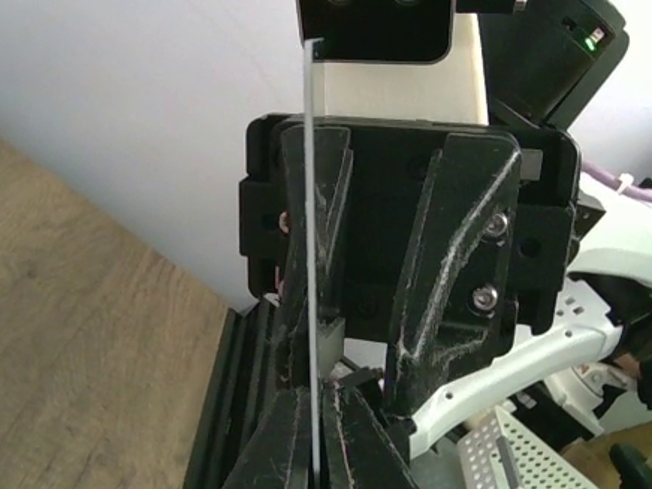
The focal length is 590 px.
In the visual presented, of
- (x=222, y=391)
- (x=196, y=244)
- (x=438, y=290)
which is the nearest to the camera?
(x=438, y=290)

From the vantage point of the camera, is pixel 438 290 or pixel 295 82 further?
pixel 295 82

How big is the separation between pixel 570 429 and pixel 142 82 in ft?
3.981

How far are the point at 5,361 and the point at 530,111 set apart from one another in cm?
40.1

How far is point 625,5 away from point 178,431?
2.077 feet

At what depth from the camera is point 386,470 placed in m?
0.067

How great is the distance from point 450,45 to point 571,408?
1.342 metres

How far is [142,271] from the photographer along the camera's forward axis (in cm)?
63.8

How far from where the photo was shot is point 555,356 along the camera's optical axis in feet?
1.532

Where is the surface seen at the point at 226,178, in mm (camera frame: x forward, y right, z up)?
(703, -120, 80)

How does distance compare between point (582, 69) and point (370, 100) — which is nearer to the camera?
point (370, 100)

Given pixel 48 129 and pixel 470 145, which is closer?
pixel 470 145

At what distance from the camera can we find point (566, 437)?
1377 mm

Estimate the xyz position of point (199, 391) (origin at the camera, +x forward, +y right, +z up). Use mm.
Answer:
(564, -121, -139)

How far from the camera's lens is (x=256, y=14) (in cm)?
62.6

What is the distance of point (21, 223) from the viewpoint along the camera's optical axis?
21.76 inches

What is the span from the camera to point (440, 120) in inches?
6.97

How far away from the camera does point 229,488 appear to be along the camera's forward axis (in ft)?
0.209

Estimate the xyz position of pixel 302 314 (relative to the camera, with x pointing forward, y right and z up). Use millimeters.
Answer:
(115, -5, -14)

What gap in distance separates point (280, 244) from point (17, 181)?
19.81 inches

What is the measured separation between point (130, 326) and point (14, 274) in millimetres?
116

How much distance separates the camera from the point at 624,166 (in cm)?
71.6

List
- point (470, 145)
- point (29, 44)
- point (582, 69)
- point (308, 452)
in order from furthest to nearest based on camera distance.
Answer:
point (29, 44)
point (582, 69)
point (470, 145)
point (308, 452)
